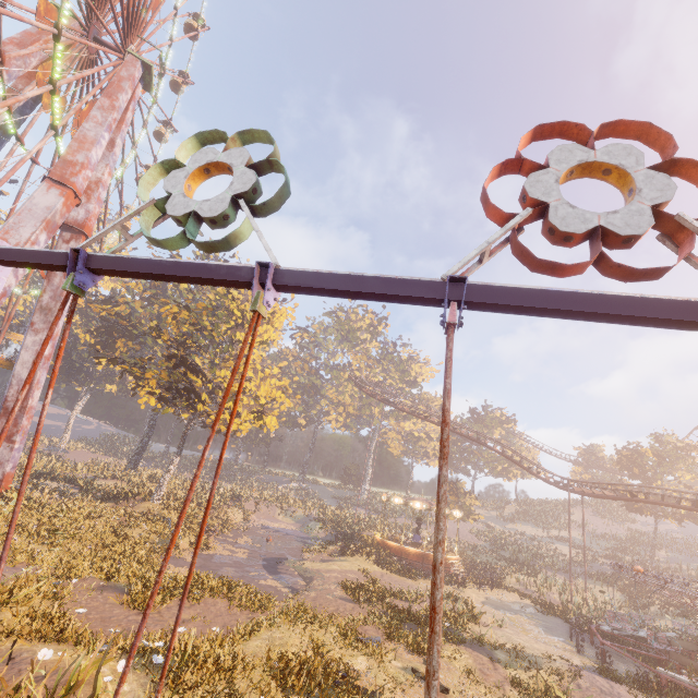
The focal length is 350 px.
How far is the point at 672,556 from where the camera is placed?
45.5 m

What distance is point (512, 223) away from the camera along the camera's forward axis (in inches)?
75.5

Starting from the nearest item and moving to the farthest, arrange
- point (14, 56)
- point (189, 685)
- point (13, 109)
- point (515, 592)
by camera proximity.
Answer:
point (189, 685)
point (14, 56)
point (13, 109)
point (515, 592)

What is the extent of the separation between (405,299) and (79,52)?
103 feet

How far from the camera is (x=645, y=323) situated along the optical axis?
1683 millimetres

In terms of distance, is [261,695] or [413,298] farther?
[261,695]

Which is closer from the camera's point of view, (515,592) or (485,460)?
(515,592)

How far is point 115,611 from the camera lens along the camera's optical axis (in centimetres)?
1039

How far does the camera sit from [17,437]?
20328mm

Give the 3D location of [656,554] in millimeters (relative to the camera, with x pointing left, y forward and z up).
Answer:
(-40686, 46250, -27244)

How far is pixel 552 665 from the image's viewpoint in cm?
1395

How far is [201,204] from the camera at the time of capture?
244 cm

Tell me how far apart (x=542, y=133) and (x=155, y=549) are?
23.2m

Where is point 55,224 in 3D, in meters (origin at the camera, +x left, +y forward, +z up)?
(13.51, 16.05, 5.74)

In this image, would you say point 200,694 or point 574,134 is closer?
point 574,134

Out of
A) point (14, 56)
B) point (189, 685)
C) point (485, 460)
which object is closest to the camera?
point (189, 685)

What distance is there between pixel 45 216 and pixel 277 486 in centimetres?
5856

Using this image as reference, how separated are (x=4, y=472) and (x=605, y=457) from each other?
82638mm

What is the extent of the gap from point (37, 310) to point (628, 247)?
87.4 ft

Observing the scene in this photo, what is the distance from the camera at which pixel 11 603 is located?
915 cm

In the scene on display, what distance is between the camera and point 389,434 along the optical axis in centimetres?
7188

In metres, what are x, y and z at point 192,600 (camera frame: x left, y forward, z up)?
(5.51, 12.30, -8.86)

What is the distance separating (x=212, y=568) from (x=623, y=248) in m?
22.4
